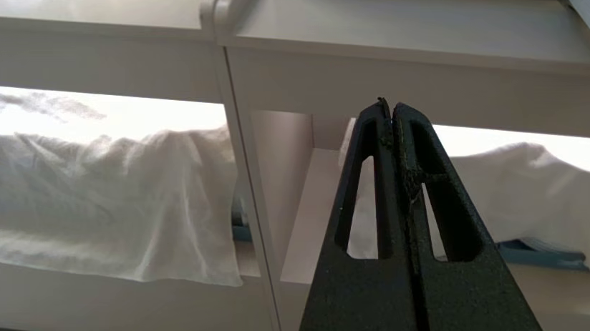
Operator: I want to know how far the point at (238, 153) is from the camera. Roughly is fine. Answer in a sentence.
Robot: In this image, the depth of the point at (238, 153) is roughly 25 in.
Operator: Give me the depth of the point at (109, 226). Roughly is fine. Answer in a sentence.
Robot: Looking through the camera, the point at (109, 226) is about 36 in away.
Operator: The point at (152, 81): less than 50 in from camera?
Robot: Yes
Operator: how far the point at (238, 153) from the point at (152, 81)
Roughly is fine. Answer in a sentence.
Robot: Measured in 3D, the distance from the point at (238, 153) to the point at (152, 81) is 6 in.
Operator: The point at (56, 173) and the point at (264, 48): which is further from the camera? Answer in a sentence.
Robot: Of the point at (56, 173) and the point at (264, 48), the one sitting further away is the point at (56, 173).
